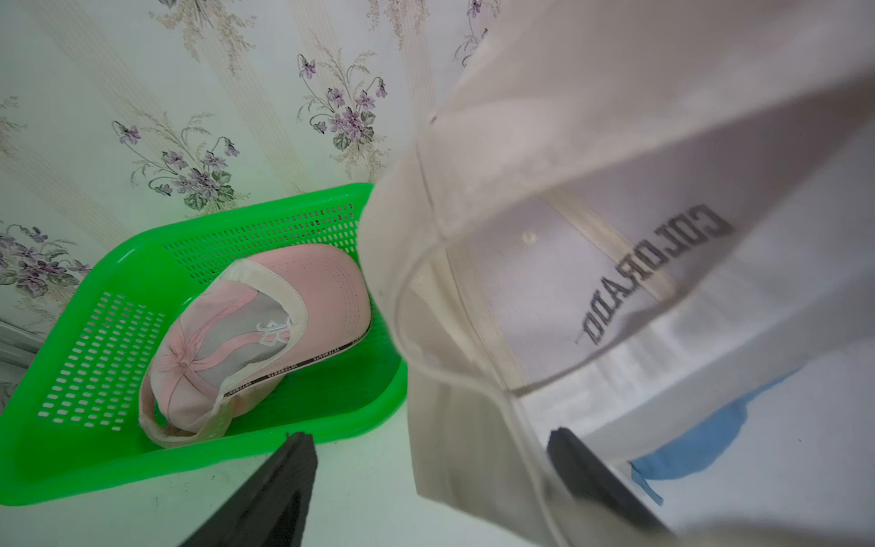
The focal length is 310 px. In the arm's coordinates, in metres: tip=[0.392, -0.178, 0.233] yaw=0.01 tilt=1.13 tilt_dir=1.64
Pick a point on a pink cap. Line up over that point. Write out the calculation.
Pink cap: pixel (284, 310)
Going straight down, the gripper lands at: (465, 494)
Gap right in the picture ≈ -0.213 m
Gap up in the picture ≈ 0.179 m
Picture right, in the arm's axes = (cos(yaw), sin(yaw)) = (cos(0.01), sin(0.01)) = (1.000, 0.010)
Picture up, in the arm's axes = (-sin(yaw), cos(yaw)) = (-0.010, 1.000)
Move = gap right × picture right + gap up × picture up = -0.213 × (1.000, 0.010) + 0.179 × (-0.010, 1.000) = (-0.215, 0.177) m
Target = tip + move = (0.392, -0.178) + (-0.215, 0.177) = (0.177, -0.001) m
Length of the move = √((-0.215)² + 0.177²) = 0.278 m
Already lined up (within 0.02 m)? 0.278 ≥ 0.02, so no
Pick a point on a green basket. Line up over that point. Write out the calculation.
Green basket: pixel (74, 441)
Going straight down, the gripper lands at: (465, 494)
Gap right in the picture ≈ -0.369 m
Gap up in the picture ≈ 0.040 m
Picture right, in the arm's axes = (cos(yaw), sin(yaw)) = (cos(0.01), sin(0.01)) = (1.000, 0.010)
Picture up, in the arm's axes = (-sin(yaw), cos(yaw)) = (-0.010, 1.000)
Move = gap right × picture right + gap up × picture up = -0.369 × (1.000, 0.010) + 0.040 × (-0.010, 1.000) = (-0.369, 0.036) m
Target = tip + move = (0.392, -0.178) + (-0.369, 0.036) = (0.023, -0.142) m
Length of the move = √((-0.369)² + 0.036²) = 0.371 m
Already lined up (within 0.02 m)? 0.371 ≥ 0.02, so no
